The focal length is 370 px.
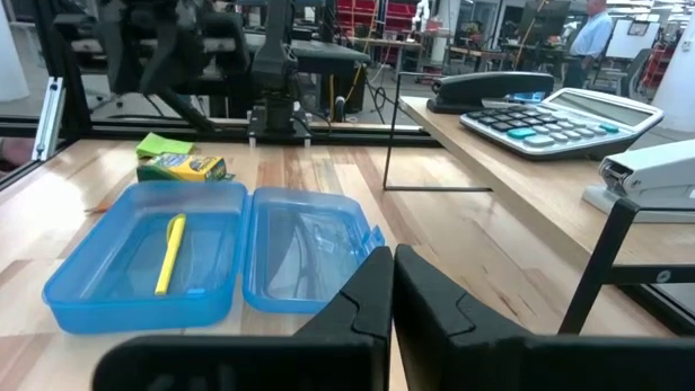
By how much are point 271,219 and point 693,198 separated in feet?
1.328

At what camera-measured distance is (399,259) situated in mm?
92

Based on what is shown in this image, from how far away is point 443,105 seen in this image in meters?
0.449

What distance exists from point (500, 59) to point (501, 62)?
40 mm

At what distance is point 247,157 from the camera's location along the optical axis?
2.205 ft

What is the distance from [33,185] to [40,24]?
27.6 cm

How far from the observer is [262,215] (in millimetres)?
471

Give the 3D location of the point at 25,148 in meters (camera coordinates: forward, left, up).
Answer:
(0.651, 0.568, 0.083)

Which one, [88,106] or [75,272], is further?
[88,106]

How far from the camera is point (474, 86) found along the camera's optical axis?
0.446 meters

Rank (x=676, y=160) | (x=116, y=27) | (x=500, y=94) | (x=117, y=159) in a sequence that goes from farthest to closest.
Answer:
(x=117, y=159) → (x=500, y=94) → (x=116, y=27) → (x=676, y=160)

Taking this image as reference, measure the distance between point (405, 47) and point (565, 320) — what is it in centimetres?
449.5

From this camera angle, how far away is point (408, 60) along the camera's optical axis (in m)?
4.357

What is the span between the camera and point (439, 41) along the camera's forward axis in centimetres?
418.5

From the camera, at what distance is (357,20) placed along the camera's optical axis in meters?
4.380

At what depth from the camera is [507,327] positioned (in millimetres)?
60

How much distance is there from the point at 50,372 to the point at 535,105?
0.492 m

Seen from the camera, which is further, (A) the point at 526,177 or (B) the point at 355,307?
(A) the point at 526,177

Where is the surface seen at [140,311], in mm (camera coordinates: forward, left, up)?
(289, 163, -92)

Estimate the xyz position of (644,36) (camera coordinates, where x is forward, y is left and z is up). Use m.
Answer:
(4.214, -3.517, 1.882)

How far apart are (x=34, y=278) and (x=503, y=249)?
19.57 inches

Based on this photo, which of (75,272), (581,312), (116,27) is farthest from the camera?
(116,27)
